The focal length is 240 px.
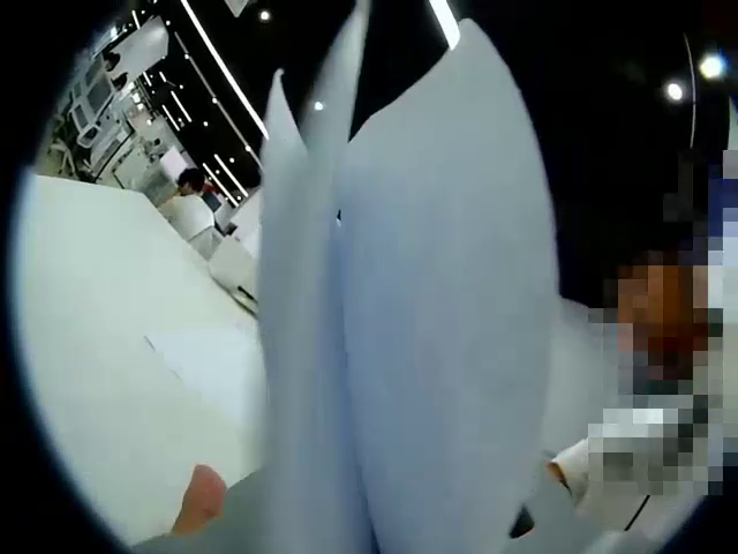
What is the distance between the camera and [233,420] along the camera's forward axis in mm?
138

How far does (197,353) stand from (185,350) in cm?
2.0

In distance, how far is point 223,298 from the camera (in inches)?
21.14

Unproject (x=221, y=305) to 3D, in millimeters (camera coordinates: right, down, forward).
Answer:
(-380, 60, 465)

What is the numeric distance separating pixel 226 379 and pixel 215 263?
0.597 metres

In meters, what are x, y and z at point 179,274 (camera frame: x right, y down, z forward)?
(-0.404, -0.010, 0.345)

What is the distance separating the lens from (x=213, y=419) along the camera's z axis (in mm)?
119

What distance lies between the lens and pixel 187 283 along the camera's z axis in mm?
352

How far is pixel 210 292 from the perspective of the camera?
467 mm

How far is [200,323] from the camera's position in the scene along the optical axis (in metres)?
0.258

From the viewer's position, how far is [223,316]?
1.287 ft

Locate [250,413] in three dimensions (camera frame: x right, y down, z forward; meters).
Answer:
(-0.124, 0.123, 0.172)

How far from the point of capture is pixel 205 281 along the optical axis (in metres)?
0.520

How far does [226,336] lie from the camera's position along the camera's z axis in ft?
1.021
